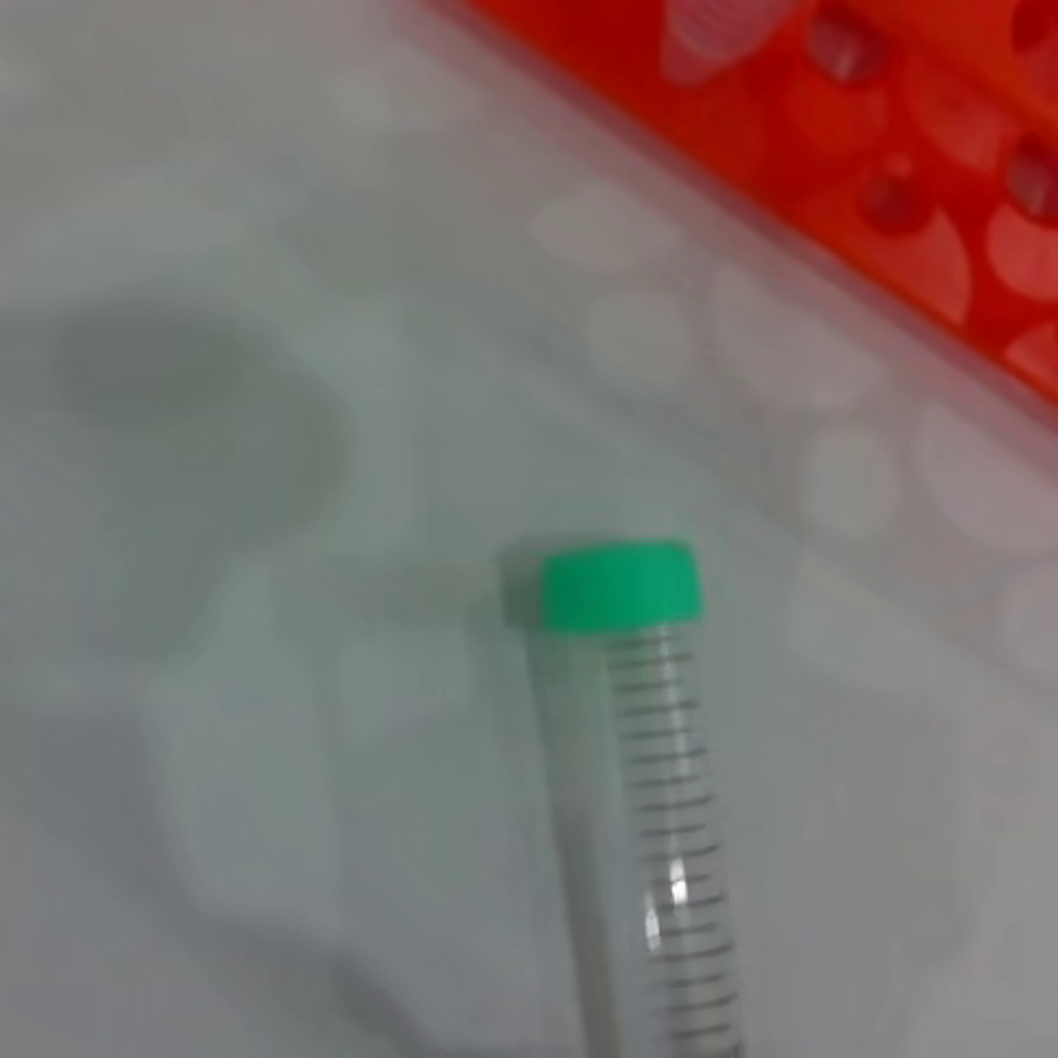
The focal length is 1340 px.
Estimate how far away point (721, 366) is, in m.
0.205
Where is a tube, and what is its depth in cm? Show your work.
Location: (646, 814)
Edges: (553, 811), (716, 795)
Apparent size = sqrt((716 - 553)**2 + (811 - 795)**2) = 164 px
True size ~ 2.4 cm
Distance = focal length * true size / apparent size = 1340 * 2.4 / 164 = 19.6 cm
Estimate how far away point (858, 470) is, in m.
0.206
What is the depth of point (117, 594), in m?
0.190
